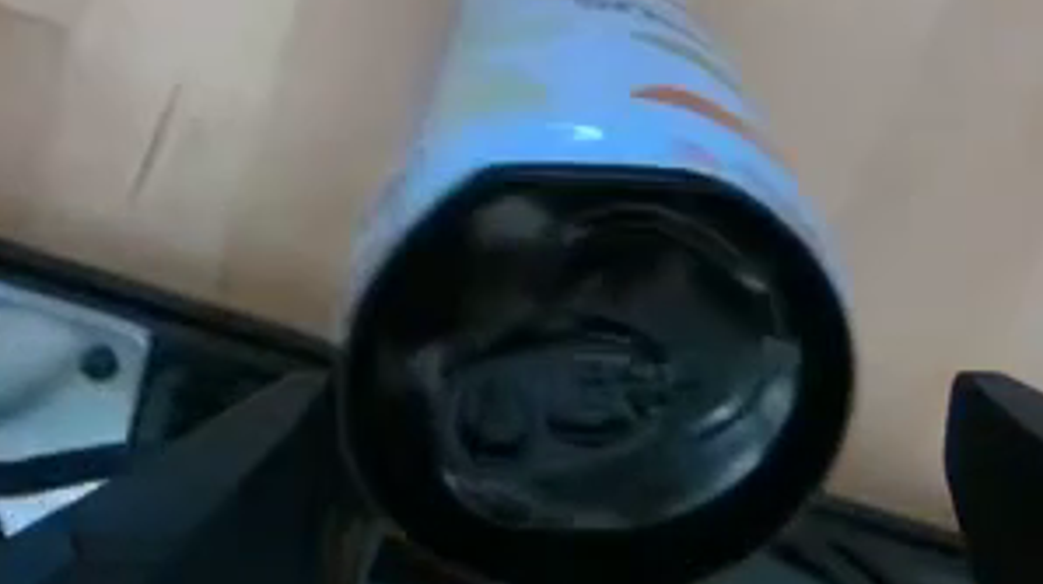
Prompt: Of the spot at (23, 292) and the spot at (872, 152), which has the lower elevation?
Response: the spot at (872, 152)

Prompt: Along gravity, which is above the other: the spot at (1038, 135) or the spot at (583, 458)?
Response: the spot at (583, 458)

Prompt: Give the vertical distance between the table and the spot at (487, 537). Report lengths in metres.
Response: 0.17 metres

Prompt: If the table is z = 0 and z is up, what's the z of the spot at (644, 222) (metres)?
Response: 0.16 metres

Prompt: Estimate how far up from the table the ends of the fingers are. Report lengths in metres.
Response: 0.17 metres

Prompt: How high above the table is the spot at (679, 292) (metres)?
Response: 0.16 metres

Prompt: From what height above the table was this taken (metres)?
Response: 0.26 metres

